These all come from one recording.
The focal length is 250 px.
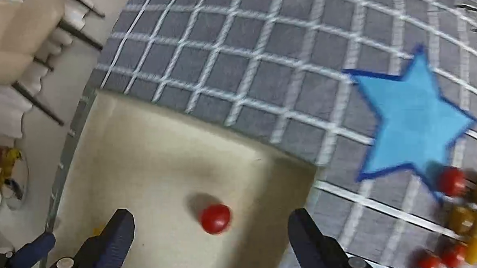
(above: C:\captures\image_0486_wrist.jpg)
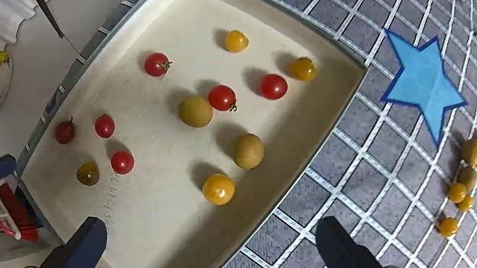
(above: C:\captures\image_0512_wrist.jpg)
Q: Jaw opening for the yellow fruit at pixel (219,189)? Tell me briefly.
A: Somewhere near 2.4 centimeters.
